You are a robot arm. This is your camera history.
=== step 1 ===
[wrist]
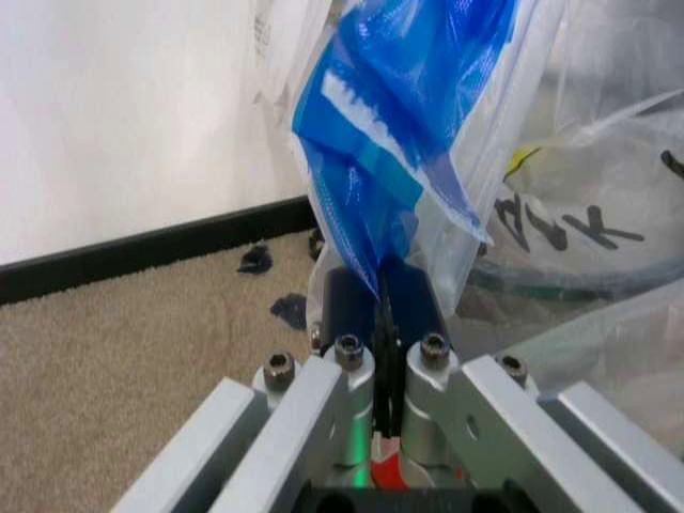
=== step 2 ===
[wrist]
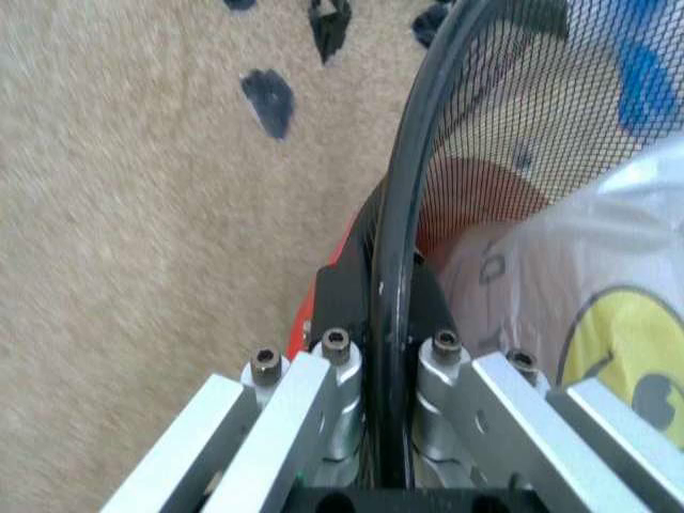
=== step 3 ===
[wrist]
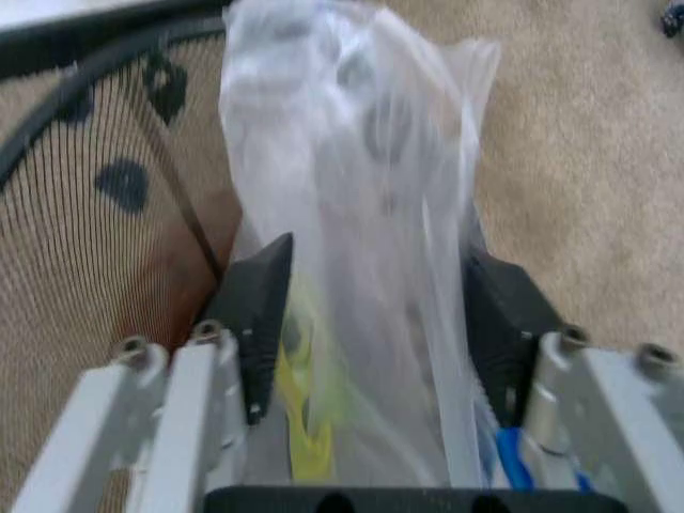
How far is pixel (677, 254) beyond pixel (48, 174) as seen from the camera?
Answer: 93 mm
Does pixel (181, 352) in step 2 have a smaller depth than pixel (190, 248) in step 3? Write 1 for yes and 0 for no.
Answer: 1
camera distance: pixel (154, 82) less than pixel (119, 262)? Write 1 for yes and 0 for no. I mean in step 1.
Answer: 1
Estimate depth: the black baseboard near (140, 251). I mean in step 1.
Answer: 545 mm
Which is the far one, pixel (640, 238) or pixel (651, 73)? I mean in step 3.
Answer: Pixel (651, 73)
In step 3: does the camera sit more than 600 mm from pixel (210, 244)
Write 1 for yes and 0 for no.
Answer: 0
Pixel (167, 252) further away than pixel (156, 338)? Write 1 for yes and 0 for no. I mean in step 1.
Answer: 1
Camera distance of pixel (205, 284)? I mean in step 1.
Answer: 542 mm
